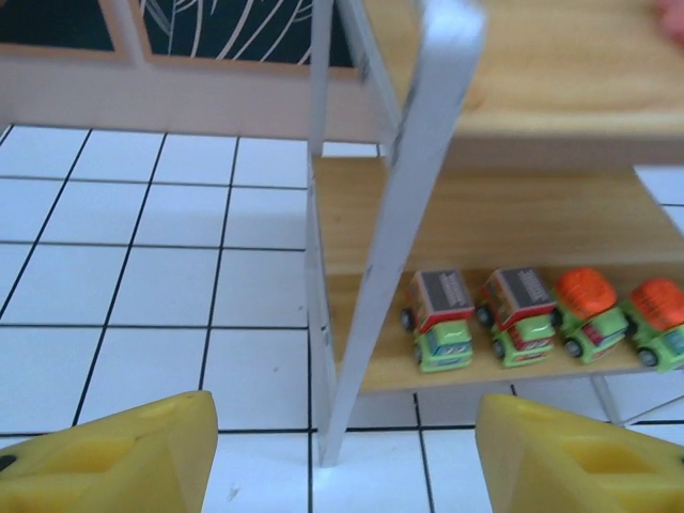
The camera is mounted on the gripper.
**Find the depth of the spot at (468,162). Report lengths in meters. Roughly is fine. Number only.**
0.10

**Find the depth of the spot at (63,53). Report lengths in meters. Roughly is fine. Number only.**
0.49

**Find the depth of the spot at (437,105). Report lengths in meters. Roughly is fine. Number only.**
0.08

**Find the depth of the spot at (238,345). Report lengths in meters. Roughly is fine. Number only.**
0.41

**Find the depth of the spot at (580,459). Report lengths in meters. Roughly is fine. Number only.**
0.07

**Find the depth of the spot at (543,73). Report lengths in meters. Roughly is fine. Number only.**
0.12

